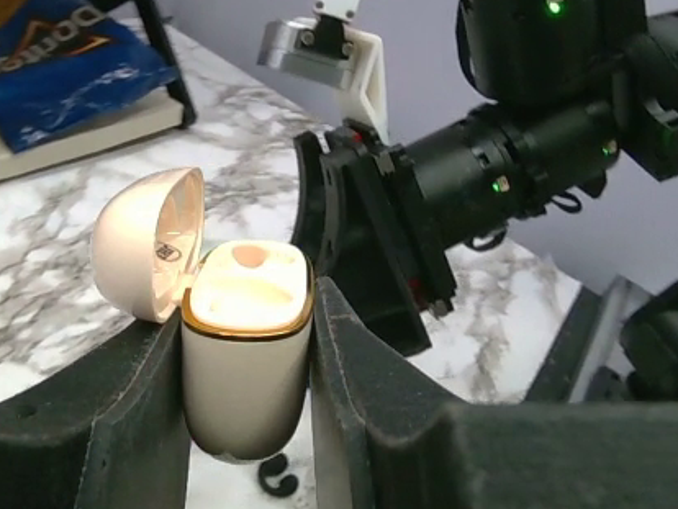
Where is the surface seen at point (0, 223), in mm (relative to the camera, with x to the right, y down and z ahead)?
(-263, -24, 475)

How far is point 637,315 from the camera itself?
49.9 cm

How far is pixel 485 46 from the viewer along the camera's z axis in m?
0.284

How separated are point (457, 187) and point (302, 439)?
0.219m

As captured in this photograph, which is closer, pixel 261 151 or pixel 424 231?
pixel 424 231

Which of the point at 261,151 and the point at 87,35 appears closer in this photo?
the point at 87,35

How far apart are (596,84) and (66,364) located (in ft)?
1.133

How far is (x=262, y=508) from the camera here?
15.13 inches

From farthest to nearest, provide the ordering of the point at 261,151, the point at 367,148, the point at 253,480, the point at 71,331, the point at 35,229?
the point at 261,151
the point at 35,229
the point at 71,331
the point at 253,480
the point at 367,148

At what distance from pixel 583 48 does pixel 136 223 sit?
241 mm

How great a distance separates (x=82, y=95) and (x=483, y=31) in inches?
15.52

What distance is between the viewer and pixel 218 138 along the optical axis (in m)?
0.713

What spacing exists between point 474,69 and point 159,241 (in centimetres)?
22.5

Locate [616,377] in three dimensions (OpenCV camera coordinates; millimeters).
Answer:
(255, 112, 623)

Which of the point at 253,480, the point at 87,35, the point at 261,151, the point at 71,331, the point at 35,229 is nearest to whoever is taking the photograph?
the point at 253,480

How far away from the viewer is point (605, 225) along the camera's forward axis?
2.590 feet

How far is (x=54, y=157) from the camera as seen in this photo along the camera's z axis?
0.544 meters

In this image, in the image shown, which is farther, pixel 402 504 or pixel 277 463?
pixel 277 463

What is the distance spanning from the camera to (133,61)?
1.882 ft

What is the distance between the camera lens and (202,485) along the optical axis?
0.379 metres

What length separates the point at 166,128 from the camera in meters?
0.655

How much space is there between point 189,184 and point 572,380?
558mm

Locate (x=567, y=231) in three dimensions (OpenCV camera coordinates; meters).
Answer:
(0.279, -0.029, 0.814)
